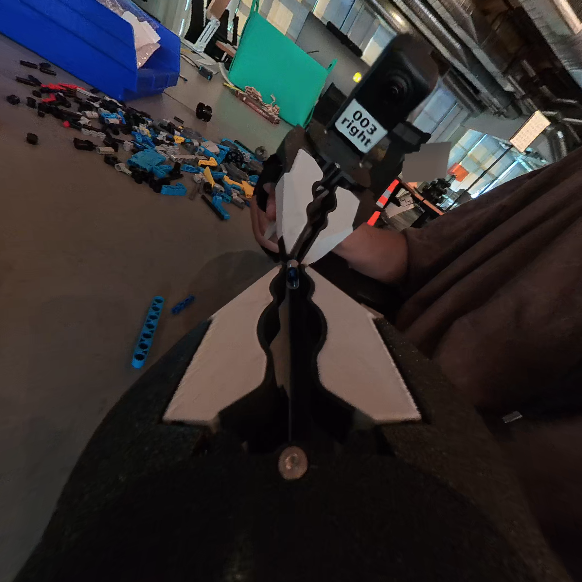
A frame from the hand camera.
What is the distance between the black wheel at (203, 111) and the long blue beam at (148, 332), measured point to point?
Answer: Best guess: 22.0 in.
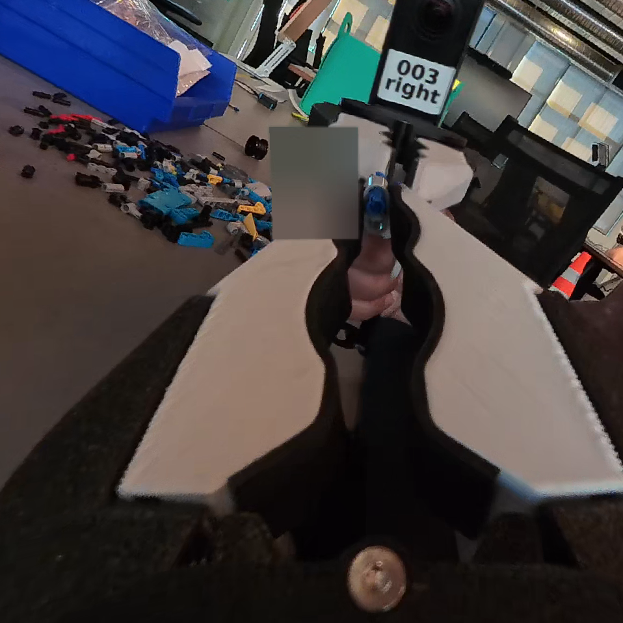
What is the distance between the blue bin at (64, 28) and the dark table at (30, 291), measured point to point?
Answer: Best guess: 15.8 in.
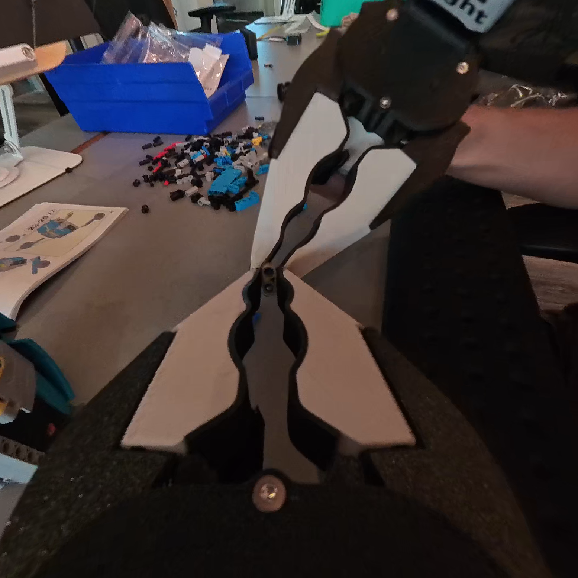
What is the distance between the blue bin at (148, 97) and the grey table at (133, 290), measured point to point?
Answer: Best guess: 14.9 in.
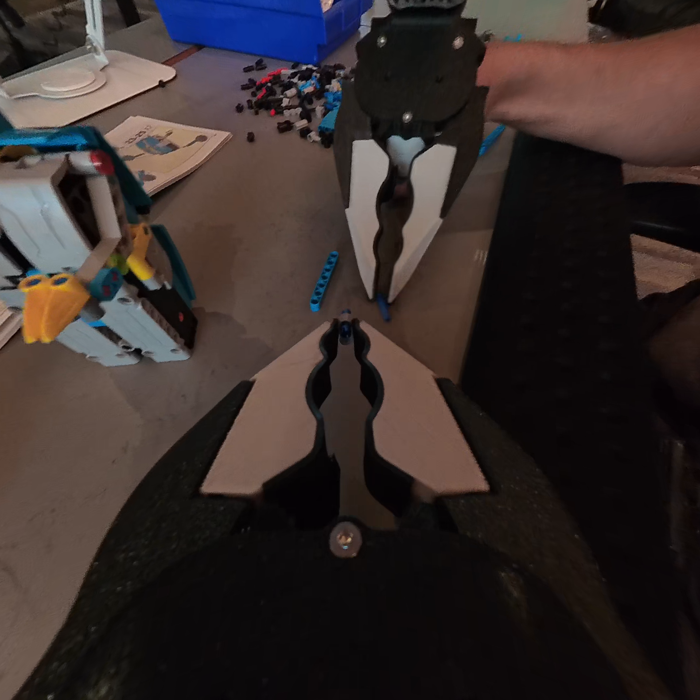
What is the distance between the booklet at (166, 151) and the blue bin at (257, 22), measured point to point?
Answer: Best guess: 11.2 in.
